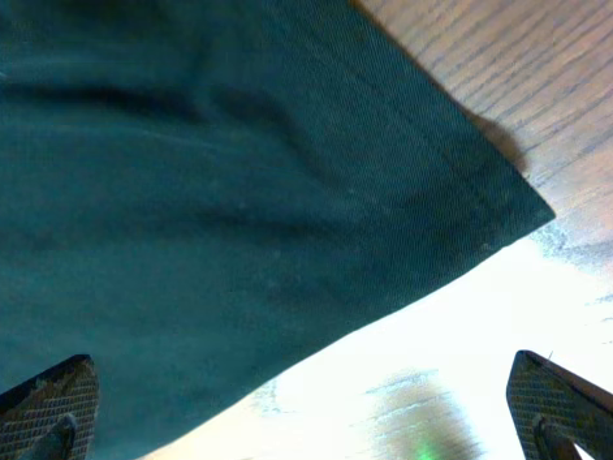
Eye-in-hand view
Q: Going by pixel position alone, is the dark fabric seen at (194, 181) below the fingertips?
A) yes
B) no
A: B
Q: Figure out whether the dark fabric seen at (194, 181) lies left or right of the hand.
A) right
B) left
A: B
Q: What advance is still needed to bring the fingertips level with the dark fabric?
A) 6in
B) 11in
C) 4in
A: C
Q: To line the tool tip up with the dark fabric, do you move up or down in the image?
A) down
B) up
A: B
